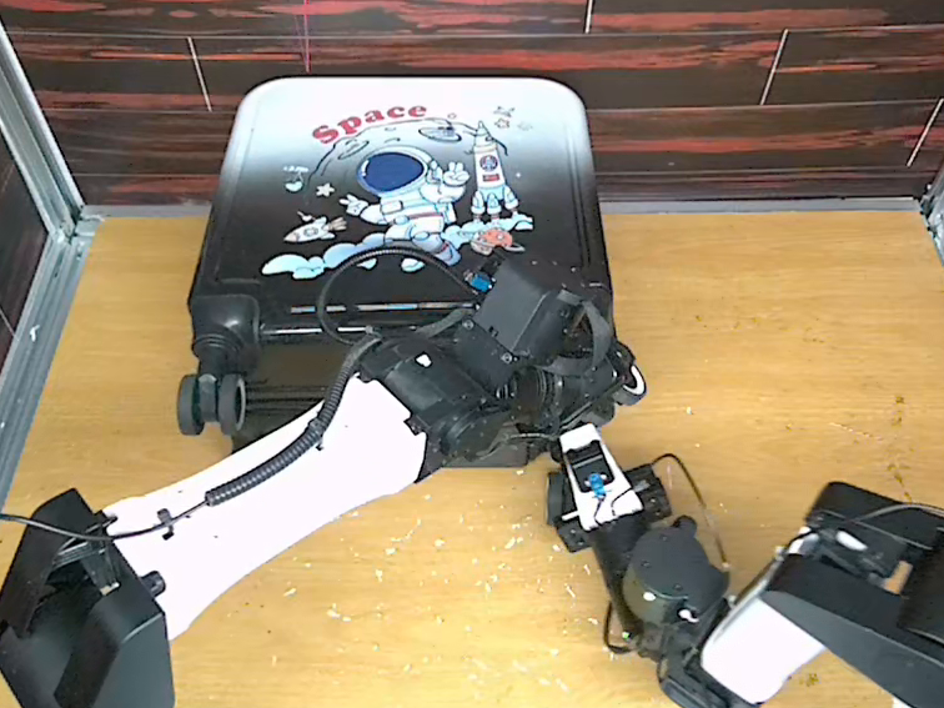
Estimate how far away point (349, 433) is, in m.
0.529
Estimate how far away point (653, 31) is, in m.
1.031
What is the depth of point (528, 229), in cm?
86.3
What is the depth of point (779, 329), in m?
1.116
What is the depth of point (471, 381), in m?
0.589
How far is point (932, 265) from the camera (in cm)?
116.6
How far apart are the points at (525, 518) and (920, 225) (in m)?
0.690
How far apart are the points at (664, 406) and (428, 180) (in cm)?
37.4
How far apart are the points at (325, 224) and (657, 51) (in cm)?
44.6
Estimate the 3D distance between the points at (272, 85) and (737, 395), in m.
0.641
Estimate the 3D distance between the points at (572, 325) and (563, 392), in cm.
8.4
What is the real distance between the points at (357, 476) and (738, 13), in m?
0.733
